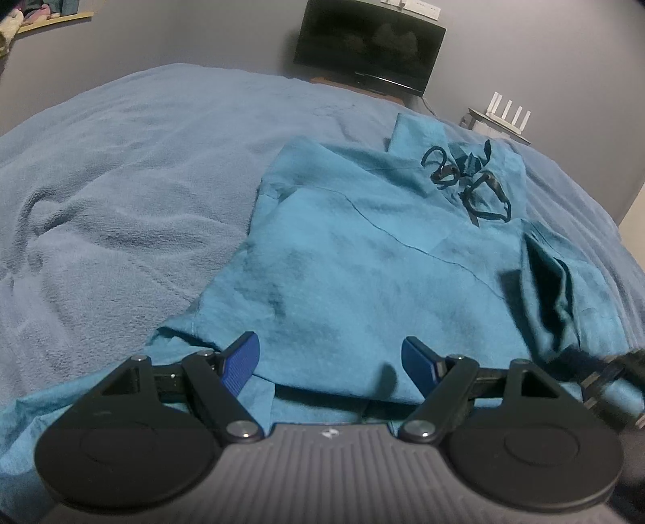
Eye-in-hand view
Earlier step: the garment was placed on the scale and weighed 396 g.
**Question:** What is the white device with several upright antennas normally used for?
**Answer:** It looks like a router, which is normally used to provide a wireless internet connection.

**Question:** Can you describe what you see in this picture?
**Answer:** A blue garment with dark ties lies spread on a bed with a grey-blue blanket, with two black gripper jaws in front and a dark television and a white router behind.

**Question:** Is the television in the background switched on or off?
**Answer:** The television appears to be off, as its screen is dark.

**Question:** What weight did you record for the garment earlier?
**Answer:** The garment's recorded weight was 396 g.

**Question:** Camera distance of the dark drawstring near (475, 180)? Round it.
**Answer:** 0.5 m

